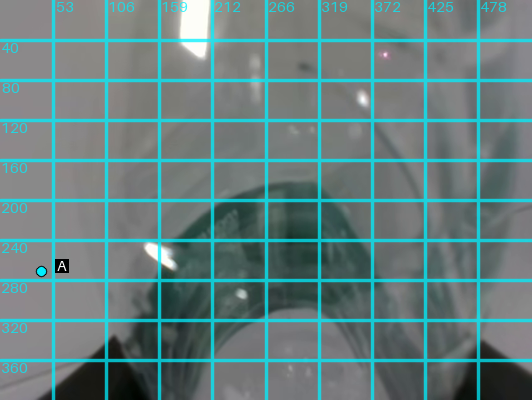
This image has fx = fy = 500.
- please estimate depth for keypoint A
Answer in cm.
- 26.6 cm
